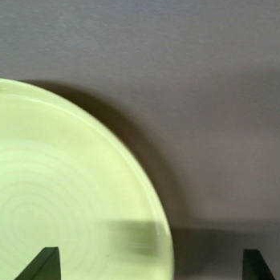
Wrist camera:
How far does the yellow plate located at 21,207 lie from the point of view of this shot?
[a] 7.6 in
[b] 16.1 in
a
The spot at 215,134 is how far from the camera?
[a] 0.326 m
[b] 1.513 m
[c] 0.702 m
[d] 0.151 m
d
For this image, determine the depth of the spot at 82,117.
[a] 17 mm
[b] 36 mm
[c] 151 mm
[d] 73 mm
c
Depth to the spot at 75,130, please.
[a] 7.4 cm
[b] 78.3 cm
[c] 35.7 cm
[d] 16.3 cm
d
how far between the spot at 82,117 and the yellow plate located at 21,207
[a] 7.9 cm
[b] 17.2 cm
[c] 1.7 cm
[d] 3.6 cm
a
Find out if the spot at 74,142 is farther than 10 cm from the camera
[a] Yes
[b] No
a
